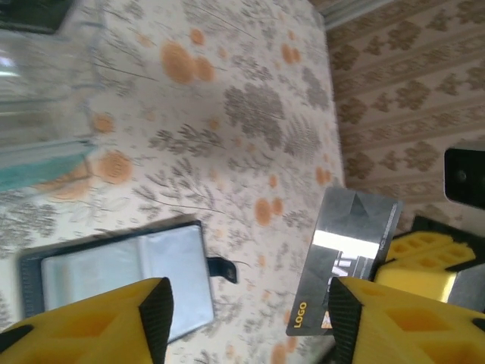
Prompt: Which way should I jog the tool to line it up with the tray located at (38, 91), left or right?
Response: left

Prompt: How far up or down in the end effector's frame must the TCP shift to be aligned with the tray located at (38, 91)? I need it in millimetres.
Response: up 39 millimetres

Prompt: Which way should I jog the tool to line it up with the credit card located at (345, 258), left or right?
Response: right

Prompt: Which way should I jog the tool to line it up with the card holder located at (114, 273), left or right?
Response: left

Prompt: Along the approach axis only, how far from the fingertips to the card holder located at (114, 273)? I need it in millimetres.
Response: 106 millimetres

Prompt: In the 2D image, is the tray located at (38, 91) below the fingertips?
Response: no

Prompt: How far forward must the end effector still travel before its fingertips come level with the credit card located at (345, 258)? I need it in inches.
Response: 2.2 inches

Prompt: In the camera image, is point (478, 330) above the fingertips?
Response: no

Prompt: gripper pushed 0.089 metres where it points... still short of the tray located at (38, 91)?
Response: yes

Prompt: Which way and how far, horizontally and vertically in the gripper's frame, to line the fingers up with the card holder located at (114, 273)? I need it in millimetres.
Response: left 105 millimetres, then down 93 millimetres

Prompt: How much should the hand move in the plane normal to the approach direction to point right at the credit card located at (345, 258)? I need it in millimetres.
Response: right 52 millimetres, then down 34 millimetres

